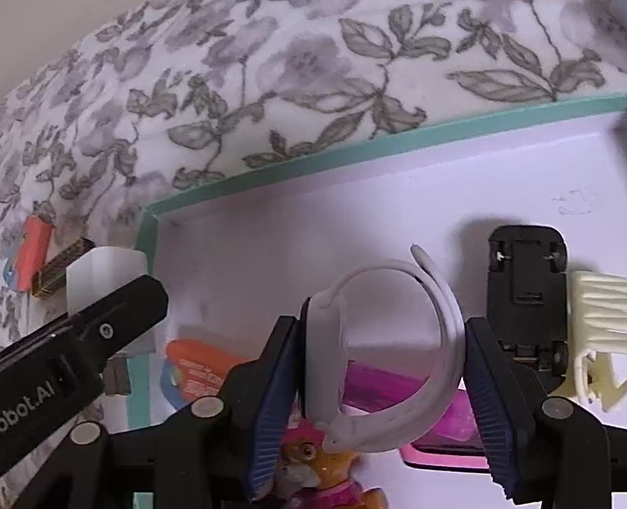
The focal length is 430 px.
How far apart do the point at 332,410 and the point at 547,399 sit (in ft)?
0.187

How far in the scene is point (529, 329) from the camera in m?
0.149

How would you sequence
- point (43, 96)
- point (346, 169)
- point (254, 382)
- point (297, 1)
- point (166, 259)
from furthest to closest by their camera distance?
point (43, 96) > point (297, 1) > point (166, 259) > point (346, 169) > point (254, 382)

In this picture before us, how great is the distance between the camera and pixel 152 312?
0.154 meters

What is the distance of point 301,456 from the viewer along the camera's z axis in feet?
0.542

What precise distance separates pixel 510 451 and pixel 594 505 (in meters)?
0.021

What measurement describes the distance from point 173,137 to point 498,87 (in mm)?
232

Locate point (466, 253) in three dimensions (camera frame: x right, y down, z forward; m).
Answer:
(0.073, 0.000, 0.195)

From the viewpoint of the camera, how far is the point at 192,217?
26.6 centimetres

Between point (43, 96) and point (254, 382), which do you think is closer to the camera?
point (254, 382)

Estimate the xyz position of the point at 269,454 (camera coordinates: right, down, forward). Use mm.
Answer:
(-10, 41, 80)

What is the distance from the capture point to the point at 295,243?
23.4cm

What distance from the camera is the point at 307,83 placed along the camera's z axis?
26.8 cm

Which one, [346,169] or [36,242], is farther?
[36,242]

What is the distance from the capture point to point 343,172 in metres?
0.224

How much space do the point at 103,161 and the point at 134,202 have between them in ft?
0.225

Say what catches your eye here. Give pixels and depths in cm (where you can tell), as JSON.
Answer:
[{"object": "cream hair clip", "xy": [608, 337], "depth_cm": 11.5}, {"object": "orange tube", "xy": [195, 361], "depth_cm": 21.4}, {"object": "pink case", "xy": [439, 427]}, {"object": "black toy car", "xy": [529, 292], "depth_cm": 15.3}, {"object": "grey-white wristband", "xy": [390, 351], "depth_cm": 19.7}]

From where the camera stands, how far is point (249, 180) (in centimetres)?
23.3
